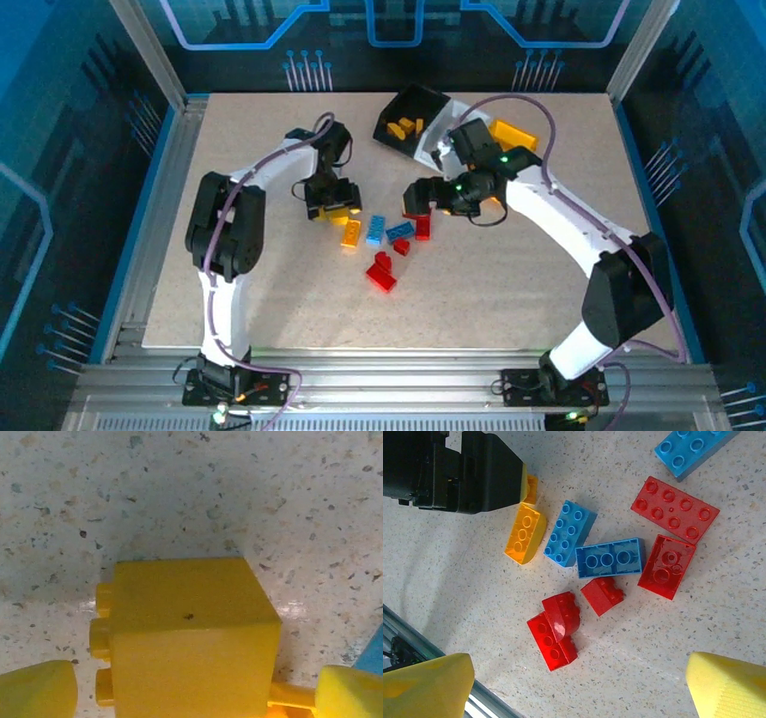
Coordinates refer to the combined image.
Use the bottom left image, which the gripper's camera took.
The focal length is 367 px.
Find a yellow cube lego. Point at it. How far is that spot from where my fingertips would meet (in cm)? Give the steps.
Where the fingertips would meet: at (195, 682), depth ≈ 9.3 cm
Yellow cube lego: at (186, 643), depth ≈ 8.0 cm
Forward = object depth - fingertip depth = 8.0 - 9.3 = -1.3 cm
Right of the fingertips ≈ -0.2 cm
Down from the fingertips ≈ -1.4 cm
Straight-line distance = √(forward² + right² + down²) = √((-1.3)² + (-0.2)² + (-1.4)²) = 1.9 cm
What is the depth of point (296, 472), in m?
0.099
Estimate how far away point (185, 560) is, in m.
0.105
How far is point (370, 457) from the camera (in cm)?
10.0
